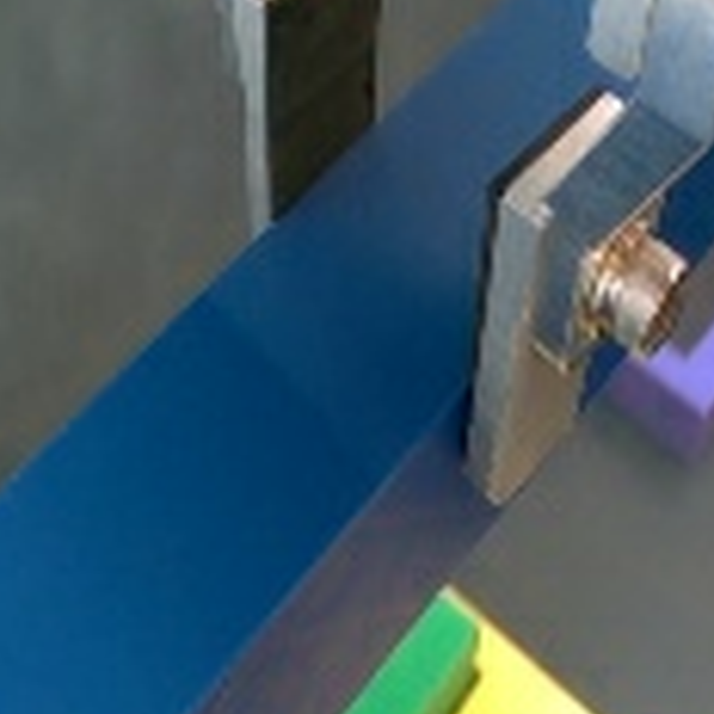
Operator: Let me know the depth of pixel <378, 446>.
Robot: 5.7 inches.
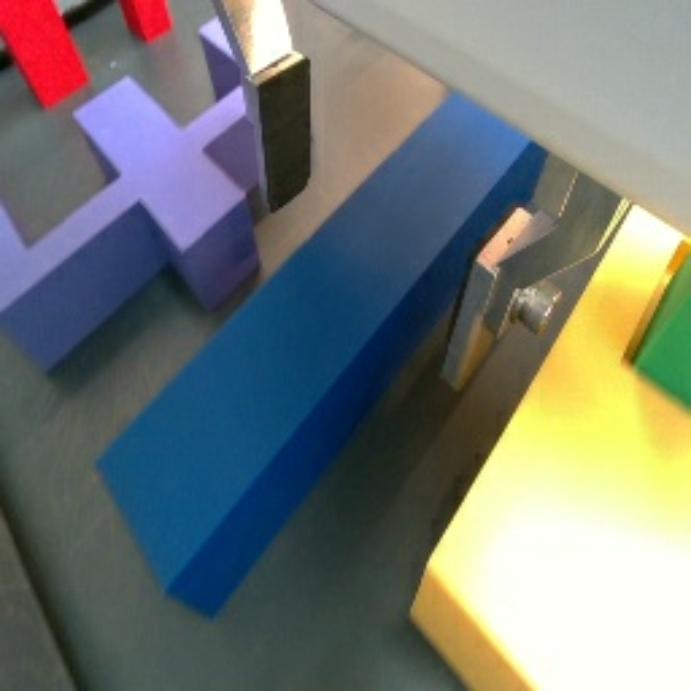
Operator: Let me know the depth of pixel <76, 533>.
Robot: 5.7 inches.
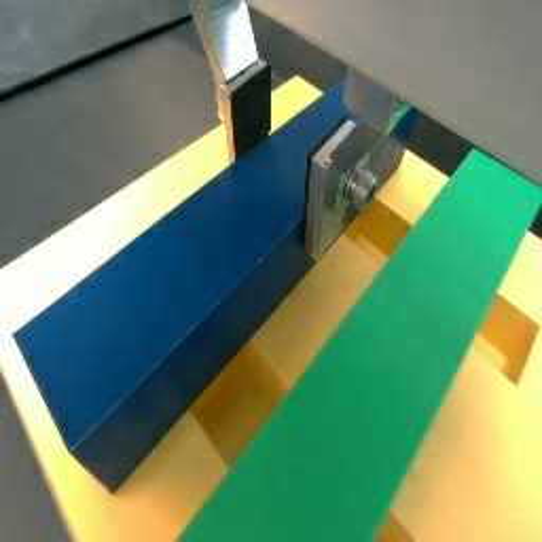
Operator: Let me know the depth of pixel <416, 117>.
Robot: 7.3 inches.
